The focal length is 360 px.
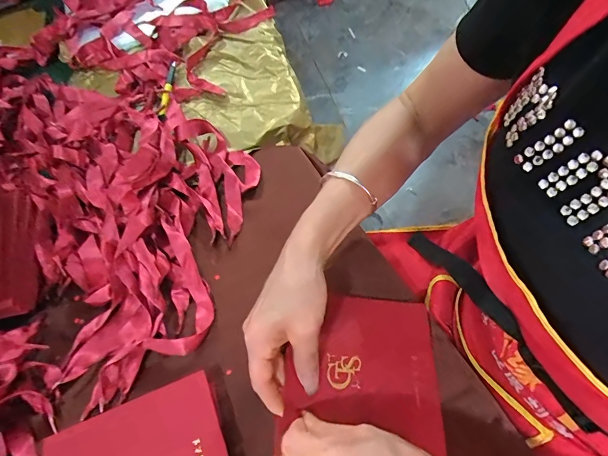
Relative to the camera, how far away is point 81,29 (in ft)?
2.04

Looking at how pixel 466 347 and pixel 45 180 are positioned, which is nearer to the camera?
pixel 466 347

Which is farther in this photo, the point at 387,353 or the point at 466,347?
the point at 466,347

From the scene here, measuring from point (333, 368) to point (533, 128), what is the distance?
0.747 feet

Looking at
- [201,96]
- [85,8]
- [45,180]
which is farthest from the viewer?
[85,8]

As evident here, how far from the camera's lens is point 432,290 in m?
0.45

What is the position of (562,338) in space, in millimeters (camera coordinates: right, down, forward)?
(135, 58, 187)

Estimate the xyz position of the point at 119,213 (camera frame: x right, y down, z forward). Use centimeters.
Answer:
(-22.7, -1.7, 44.4)

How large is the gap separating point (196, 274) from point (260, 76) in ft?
1.05

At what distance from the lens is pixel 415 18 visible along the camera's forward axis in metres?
1.48

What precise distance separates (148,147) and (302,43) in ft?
4.15

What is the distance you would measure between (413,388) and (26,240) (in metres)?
0.45

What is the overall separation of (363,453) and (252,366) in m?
0.10

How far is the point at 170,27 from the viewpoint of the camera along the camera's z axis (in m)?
0.58

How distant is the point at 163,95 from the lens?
20.54 inches

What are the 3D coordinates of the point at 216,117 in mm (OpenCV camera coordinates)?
(-124, -157, 510)

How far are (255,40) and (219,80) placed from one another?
3.99 inches

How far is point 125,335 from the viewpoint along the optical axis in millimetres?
374

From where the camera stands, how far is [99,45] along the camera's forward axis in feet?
1.93

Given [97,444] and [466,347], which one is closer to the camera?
[97,444]

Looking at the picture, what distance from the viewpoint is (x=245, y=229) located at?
426mm

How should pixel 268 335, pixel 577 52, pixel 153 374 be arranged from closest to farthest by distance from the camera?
pixel 577 52 → pixel 268 335 → pixel 153 374

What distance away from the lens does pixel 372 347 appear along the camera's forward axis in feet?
1.07
